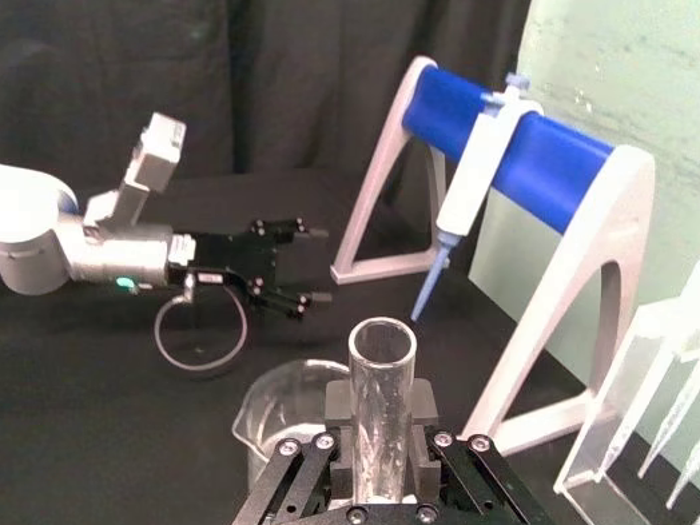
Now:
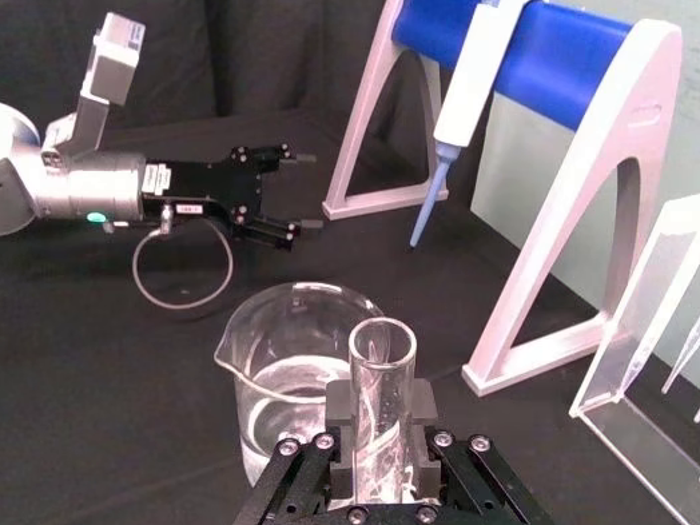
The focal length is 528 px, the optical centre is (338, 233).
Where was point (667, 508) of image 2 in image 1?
out of view
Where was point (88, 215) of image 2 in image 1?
[118, 280]
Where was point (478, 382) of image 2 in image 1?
hidden
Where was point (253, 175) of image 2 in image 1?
[269, 248]
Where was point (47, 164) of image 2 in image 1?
[87, 235]
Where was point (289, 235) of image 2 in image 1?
[300, 307]
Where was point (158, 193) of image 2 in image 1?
[183, 263]
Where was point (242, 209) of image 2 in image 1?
[259, 281]
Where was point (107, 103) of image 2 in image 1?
[147, 190]
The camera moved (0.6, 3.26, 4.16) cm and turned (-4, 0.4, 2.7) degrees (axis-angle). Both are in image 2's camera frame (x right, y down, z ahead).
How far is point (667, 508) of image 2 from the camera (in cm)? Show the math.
Match in image 1: out of view, so can't triangulate
Depth ≈ 34.8 cm
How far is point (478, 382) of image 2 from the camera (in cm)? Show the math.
Match in image 1: hidden, so can't triangulate
Depth ≈ 41.6 cm
